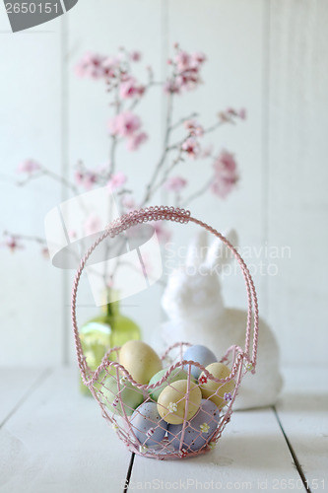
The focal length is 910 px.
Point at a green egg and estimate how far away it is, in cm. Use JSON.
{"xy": [169, 380], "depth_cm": 94.2}
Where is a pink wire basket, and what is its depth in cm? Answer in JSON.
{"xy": [135, 393], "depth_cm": 94.7}
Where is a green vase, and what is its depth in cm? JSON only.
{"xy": [105, 335], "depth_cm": 121.7}
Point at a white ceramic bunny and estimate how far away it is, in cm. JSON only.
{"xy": [219, 319], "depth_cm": 115.7}
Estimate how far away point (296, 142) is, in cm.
146.2
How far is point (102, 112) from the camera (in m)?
1.462
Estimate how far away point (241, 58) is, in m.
1.456
